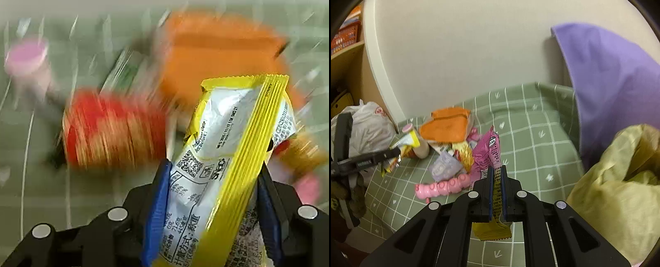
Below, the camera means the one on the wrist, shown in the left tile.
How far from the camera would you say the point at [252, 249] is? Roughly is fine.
Approx. 10 centimeters.
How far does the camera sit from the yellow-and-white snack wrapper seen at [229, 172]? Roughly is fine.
Approx. 10 centimeters.
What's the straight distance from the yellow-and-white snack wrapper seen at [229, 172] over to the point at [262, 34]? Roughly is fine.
Approx. 19 centimeters.
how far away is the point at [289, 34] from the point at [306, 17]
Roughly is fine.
Approx. 4 centimeters.
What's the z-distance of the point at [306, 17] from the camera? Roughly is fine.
Approx. 28 centimeters.
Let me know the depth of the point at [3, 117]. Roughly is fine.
Approx. 25 centimeters.
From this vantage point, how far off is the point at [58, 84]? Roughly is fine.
Approx. 29 centimeters.
